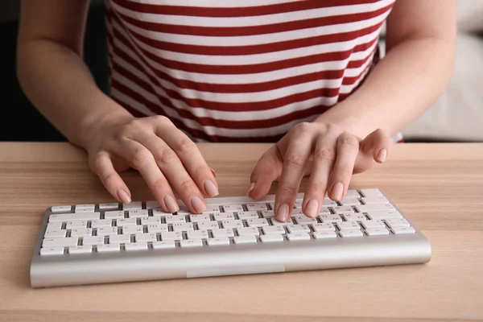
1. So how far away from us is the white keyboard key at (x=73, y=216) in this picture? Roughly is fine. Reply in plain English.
Approximately 26 inches.
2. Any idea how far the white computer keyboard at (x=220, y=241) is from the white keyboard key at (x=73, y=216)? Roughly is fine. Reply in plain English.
About 5 inches apart.
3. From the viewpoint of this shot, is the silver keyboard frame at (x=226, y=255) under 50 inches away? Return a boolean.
true
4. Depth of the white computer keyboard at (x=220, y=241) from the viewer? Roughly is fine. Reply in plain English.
Roughly 24 inches.
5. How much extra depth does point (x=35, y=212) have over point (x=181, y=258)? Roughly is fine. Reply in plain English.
Point (x=35, y=212) sits 4 inches further back.
